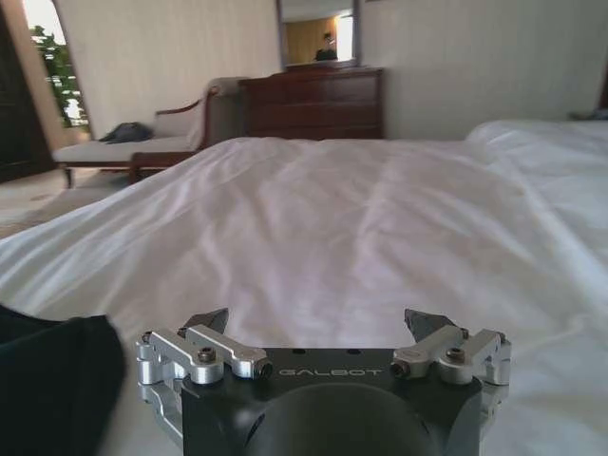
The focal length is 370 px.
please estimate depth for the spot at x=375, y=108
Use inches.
About 109.8 in.
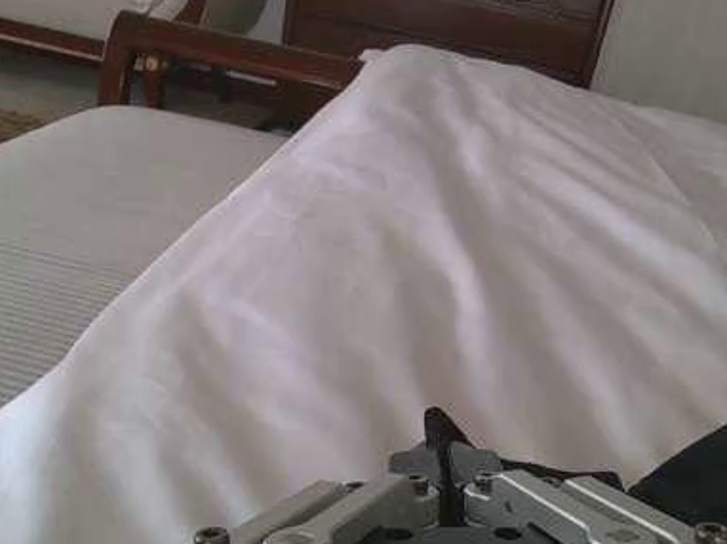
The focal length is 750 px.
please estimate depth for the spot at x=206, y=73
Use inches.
About 129.3 in.
